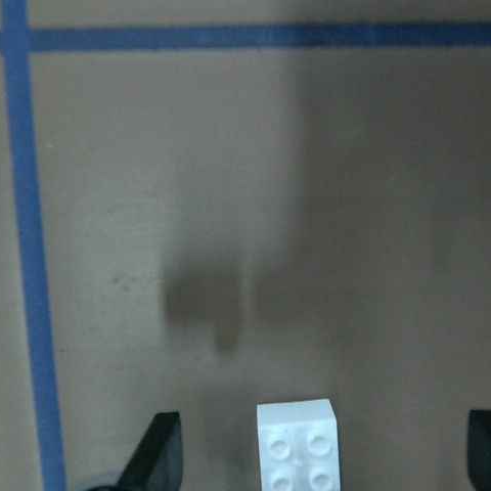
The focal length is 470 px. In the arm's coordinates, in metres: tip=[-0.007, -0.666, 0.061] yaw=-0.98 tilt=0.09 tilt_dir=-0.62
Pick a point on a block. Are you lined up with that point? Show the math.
Block: at (298, 432)
Spot straight below the gripper: (307, 362)
Gap right in the picture ~ -0.006 m
Gap up in the picture ~ -0.022 m
Picture right, in the arm's axes = (cos(yaw), sin(yaw)) = (cos(-0.98), sin(-0.98)) = (0.557, -0.830)
Picture up, in the arm's axes = (-sin(yaw), cos(yaw)) = (0.830, 0.557)
Move = gap right * picture right + gap up * picture up = -0.006 * (0.557, -0.830) + (-0.022) * (0.830, 0.557) = (-0.022, -0.007) m
Target = tip + move = (-0.007, -0.666) + (-0.022, -0.007) = (-0.029, -0.673) m
Length of the move = sqrt((-0.022)**2 + (-0.007)**2) = 0.023 m
Lined up (within 0.02 m)? 0.023 >= 0.02, so no
